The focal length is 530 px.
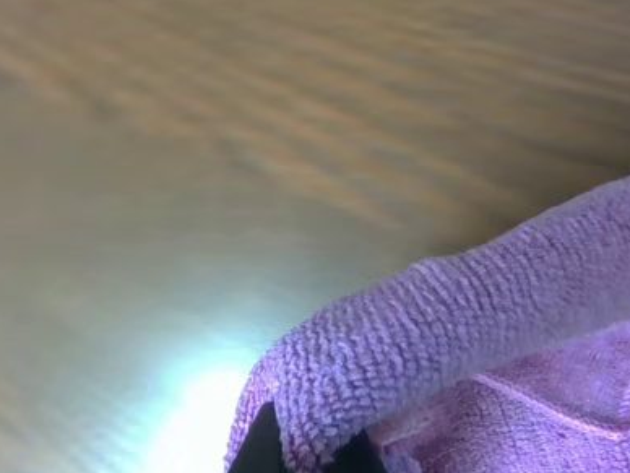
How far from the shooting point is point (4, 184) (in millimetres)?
298

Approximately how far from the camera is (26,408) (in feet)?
0.917

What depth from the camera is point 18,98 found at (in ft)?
0.986

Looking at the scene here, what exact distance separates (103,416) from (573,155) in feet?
0.827

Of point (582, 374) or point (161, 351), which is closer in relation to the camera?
point (582, 374)

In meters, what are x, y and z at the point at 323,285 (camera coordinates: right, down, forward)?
(0.004, 0.022, 0.238)

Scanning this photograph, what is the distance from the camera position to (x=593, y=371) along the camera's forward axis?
18.4cm

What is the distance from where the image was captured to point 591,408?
0.185m

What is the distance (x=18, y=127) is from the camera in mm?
299

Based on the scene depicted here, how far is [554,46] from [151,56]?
0.193 metres

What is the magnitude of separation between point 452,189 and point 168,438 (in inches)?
7.01

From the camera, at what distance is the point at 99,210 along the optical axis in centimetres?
27.7

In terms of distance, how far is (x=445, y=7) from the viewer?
0.234m

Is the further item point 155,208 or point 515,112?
point 155,208

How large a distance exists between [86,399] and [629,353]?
247 mm

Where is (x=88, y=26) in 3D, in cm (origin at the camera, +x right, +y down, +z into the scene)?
(-12.6, -11.7, 29.1)

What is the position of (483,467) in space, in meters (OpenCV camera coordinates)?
(0.061, 0.084, 0.190)

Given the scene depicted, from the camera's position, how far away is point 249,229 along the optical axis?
251 mm

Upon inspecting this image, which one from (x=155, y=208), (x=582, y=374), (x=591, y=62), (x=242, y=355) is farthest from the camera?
(x=155, y=208)

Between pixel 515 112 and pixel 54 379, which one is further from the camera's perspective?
pixel 54 379

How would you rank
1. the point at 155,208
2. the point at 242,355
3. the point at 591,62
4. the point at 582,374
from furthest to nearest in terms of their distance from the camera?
the point at 155,208, the point at 242,355, the point at 591,62, the point at 582,374

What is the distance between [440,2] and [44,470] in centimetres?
30.5

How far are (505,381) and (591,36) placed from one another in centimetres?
14.2
